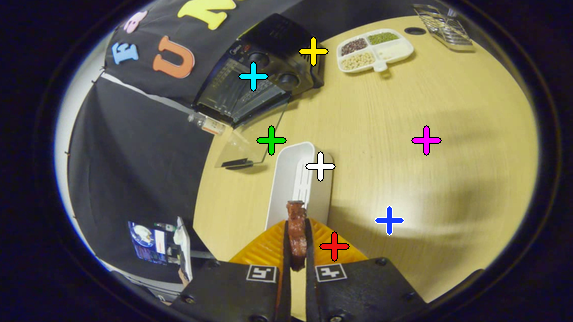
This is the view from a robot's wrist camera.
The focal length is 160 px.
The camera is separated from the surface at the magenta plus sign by 12.6 centimetres.
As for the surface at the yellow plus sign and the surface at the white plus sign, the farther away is the surface at the yellow plus sign.
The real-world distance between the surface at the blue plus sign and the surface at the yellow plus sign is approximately 40.6 centimetres.
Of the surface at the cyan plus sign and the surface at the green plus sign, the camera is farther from the surface at the cyan plus sign.
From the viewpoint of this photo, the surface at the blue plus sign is 13.0 centimetres away.
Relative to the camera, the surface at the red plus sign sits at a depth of 9.2 centimetres.
